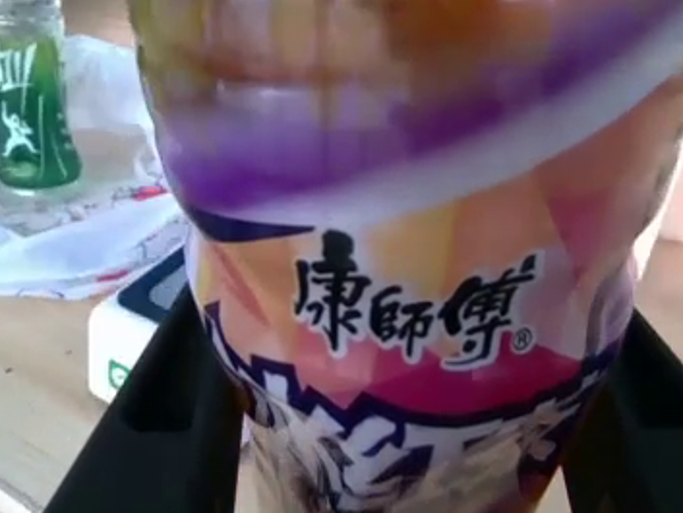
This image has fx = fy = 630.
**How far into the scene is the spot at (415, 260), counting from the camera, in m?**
Approx. 0.062 metres.

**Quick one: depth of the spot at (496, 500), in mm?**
Approx. 86 millimetres.

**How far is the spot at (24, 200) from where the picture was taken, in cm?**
Approx. 54.1 centimetres.

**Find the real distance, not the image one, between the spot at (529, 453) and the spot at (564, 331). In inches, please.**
Approx. 0.8 inches.

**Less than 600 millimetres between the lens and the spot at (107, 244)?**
Yes.

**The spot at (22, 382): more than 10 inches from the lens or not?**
Yes.

